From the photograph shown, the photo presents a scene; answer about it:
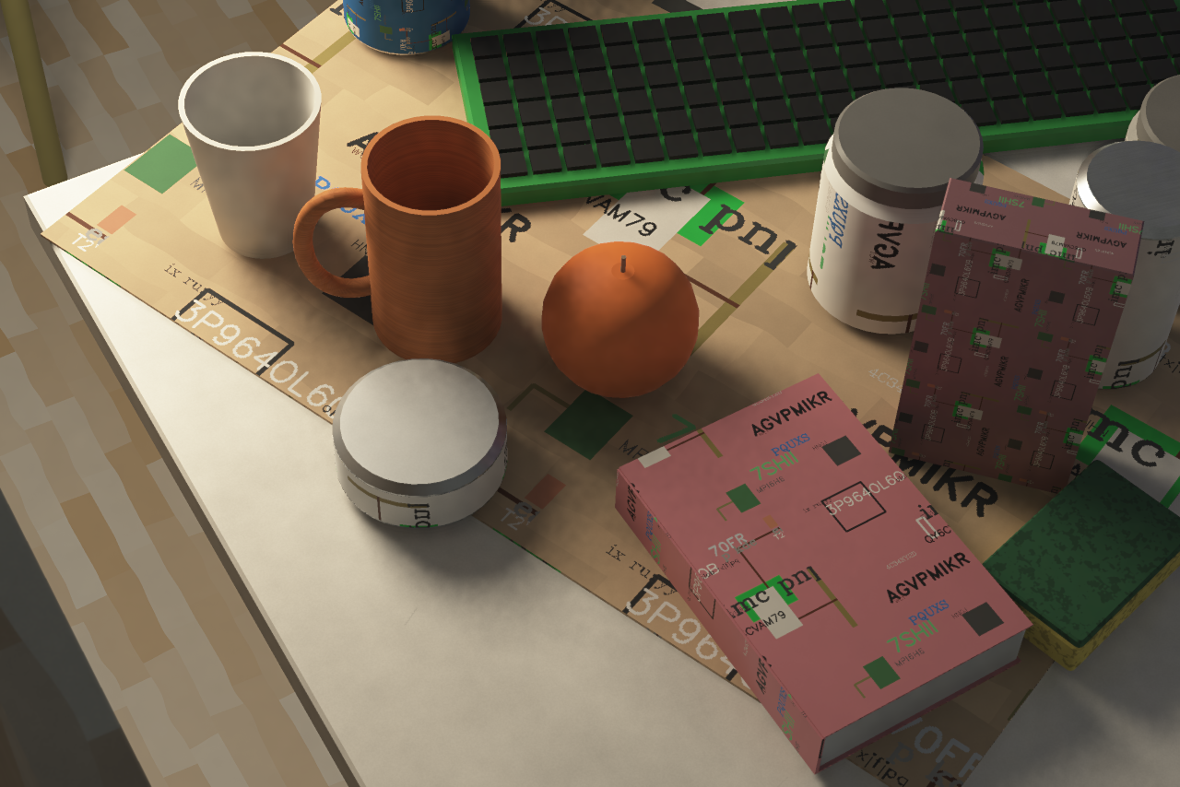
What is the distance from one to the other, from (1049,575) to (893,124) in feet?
0.782

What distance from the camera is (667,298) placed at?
109.4cm

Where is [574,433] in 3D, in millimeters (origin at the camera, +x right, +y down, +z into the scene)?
(-8, 20, 1125)

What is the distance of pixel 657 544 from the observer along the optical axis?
106.4cm

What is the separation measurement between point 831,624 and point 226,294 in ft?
1.235

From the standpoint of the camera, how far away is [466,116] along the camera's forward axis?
1256 mm

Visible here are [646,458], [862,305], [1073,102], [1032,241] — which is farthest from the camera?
[1073,102]

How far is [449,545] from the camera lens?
108.2 cm

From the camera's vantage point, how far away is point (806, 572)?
1.036 metres

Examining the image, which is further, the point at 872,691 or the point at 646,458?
the point at 646,458

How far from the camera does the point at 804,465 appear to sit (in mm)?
1075

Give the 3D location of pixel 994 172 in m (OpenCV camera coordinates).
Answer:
(0.226, -0.124, 1.248)

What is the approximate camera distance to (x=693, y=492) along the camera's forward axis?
3.488 feet

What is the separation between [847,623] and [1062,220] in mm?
206

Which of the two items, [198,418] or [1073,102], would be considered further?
[1073,102]

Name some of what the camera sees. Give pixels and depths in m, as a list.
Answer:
- sponge (1087, 562): 1.050 m
- box (1013, 334): 1.029 m

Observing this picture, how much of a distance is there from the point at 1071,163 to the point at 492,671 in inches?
18.25

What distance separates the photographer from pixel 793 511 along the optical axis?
105.8 cm
